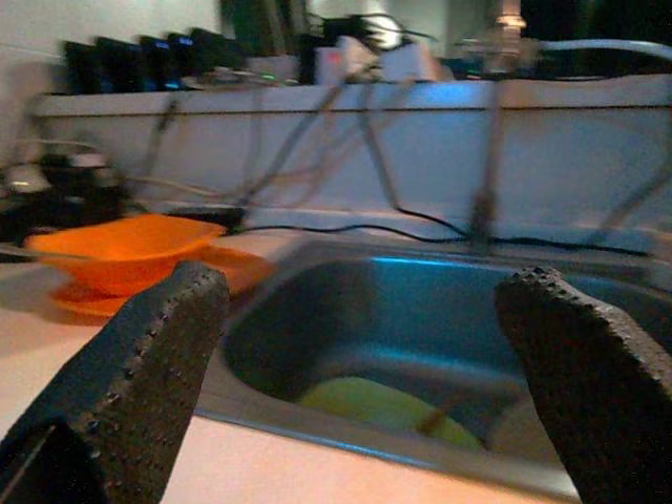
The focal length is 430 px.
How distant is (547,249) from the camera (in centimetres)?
59.9

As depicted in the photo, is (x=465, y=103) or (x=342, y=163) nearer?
(x=465, y=103)

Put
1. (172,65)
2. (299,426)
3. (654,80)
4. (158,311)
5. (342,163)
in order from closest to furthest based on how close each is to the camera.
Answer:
1. (158,311)
2. (299,426)
3. (654,80)
4. (342,163)
5. (172,65)

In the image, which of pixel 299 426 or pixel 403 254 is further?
pixel 403 254

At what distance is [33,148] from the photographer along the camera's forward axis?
839mm

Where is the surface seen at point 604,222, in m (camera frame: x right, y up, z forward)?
(0.376, 0.038, 0.585)

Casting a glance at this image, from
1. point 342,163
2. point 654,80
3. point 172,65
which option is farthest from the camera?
point 172,65

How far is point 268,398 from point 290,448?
0.05m

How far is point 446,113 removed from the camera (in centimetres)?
59.6

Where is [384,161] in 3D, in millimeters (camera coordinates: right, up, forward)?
(77, 135, 650)

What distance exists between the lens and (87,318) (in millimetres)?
416

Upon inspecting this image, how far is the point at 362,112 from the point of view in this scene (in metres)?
0.63

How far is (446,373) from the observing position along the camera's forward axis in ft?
1.93

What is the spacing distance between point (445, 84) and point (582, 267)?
0.30 m

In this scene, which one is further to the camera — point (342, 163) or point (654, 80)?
point (342, 163)

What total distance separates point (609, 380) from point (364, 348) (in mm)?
563

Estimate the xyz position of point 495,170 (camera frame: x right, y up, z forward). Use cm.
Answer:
(21.9, 10.7, 57.4)

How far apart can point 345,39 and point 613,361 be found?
0.66 metres

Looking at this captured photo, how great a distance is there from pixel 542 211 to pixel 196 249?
0.48m

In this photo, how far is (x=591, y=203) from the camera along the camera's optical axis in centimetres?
58.2

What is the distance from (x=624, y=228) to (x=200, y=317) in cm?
65.1

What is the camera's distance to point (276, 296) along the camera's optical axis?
513 millimetres

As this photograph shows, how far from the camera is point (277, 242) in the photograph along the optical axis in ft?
2.20
